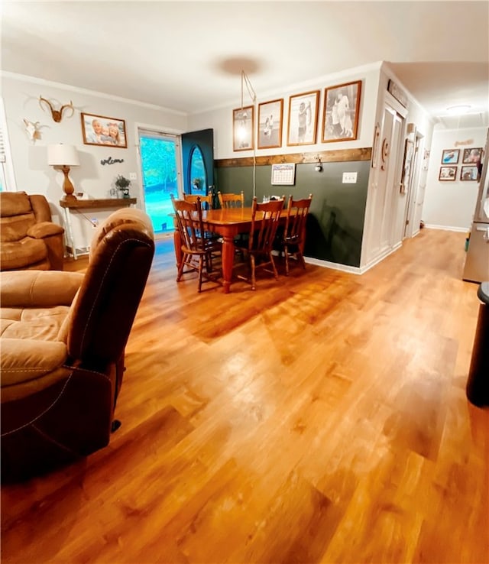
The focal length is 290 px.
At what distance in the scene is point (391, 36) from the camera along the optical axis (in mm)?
2617

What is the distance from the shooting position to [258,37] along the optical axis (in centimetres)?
266

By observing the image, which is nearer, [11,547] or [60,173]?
[11,547]

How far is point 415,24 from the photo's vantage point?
242 cm

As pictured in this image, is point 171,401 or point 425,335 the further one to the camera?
point 425,335

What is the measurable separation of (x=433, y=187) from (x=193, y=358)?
775cm

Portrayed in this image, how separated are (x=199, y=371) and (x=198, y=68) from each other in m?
3.47

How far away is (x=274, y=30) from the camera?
254 cm

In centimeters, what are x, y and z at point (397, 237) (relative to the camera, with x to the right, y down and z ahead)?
(274, -80, 520)

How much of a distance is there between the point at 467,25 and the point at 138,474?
3.91 metres

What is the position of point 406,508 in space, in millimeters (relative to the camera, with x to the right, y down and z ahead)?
(589, 825, 1057)

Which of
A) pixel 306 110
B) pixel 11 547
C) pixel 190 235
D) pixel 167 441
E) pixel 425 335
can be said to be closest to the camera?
pixel 11 547

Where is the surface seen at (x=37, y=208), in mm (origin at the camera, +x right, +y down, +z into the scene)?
(-2557, -909, 3576)

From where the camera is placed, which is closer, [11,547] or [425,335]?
[11,547]

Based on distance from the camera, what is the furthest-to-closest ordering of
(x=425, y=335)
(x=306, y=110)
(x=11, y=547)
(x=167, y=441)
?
(x=306, y=110) > (x=425, y=335) > (x=167, y=441) > (x=11, y=547)

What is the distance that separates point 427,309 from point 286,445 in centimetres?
212

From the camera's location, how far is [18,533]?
37.9 inches

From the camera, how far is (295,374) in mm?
1791

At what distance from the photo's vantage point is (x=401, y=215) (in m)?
5.20

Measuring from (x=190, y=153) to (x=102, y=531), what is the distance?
5.68m

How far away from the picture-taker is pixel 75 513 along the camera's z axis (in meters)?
1.02

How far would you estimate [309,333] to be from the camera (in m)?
2.26

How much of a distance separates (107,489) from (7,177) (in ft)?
14.4
